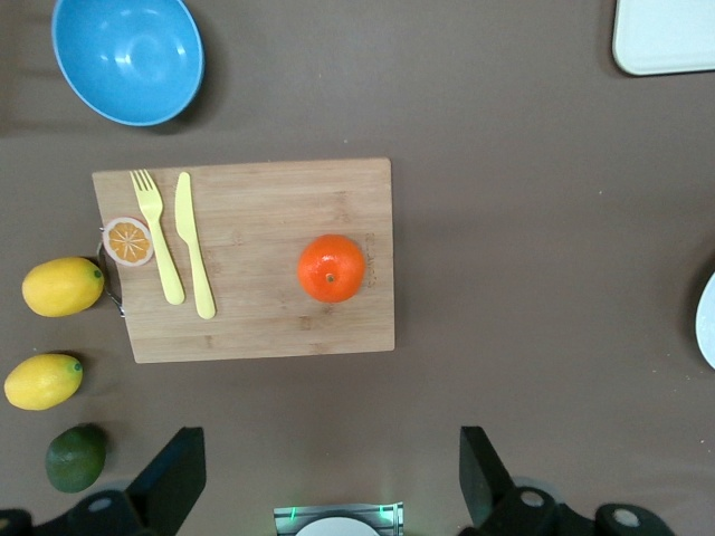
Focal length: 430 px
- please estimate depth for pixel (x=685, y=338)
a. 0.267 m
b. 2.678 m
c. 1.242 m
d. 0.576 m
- d
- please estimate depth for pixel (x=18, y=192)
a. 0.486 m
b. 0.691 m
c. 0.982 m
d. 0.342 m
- a
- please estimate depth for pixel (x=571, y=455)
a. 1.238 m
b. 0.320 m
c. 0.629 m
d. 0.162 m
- c
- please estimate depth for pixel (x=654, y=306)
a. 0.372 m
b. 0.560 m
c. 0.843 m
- b
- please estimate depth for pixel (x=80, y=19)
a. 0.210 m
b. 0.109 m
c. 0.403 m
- c
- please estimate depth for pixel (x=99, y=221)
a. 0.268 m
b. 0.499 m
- b
